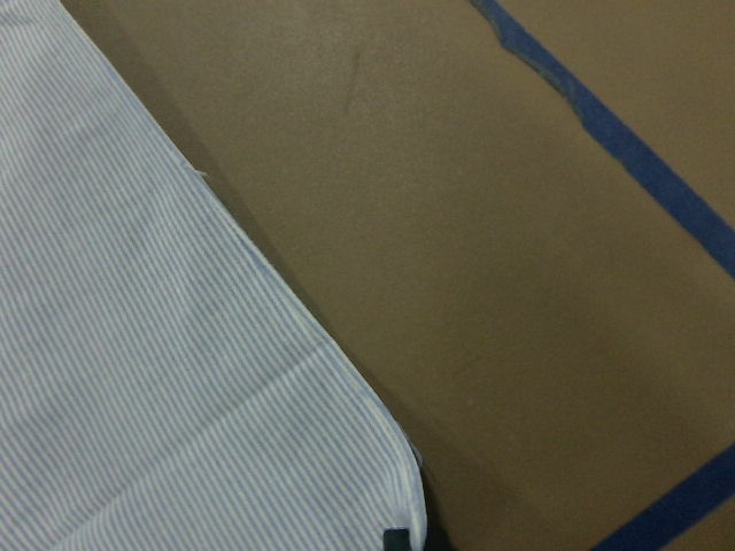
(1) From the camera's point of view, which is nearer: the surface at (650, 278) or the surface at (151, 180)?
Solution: surface at (650, 278)
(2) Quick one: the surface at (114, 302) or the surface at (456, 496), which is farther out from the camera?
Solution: surface at (114, 302)
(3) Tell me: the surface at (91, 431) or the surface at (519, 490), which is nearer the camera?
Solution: surface at (519, 490)
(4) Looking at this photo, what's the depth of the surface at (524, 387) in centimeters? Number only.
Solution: 16.1
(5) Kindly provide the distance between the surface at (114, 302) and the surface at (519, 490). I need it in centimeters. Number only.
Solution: 15.2
